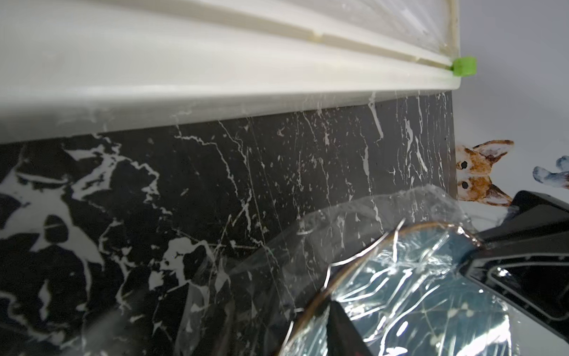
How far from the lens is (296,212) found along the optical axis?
0.554 ft

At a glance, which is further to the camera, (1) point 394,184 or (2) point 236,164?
(1) point 394,184

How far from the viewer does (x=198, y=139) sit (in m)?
0.119

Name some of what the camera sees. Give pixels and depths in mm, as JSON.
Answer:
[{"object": "plate", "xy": [430, 321], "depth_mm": 152}]

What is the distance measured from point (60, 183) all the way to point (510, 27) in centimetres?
63.5

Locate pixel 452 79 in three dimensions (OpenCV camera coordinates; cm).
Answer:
(11.3, -6.2, 16.1)

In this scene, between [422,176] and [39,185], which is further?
[422,176]

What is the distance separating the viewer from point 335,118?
0.200 m

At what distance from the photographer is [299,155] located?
0.170 meters

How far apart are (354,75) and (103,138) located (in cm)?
9.6

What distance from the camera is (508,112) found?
0.461 metres

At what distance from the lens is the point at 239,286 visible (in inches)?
5.39

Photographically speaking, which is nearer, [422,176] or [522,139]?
[422,176]

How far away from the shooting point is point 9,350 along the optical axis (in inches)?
3.01

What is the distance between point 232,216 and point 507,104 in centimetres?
58.3

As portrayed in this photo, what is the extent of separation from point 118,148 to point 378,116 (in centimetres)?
23.5

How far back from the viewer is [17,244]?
0.254ft

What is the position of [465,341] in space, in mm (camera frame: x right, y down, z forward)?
(119, 101, 156)
